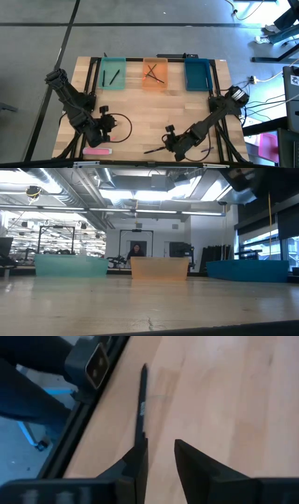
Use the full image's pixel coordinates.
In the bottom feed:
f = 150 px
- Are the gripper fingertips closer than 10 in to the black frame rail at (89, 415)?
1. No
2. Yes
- 2
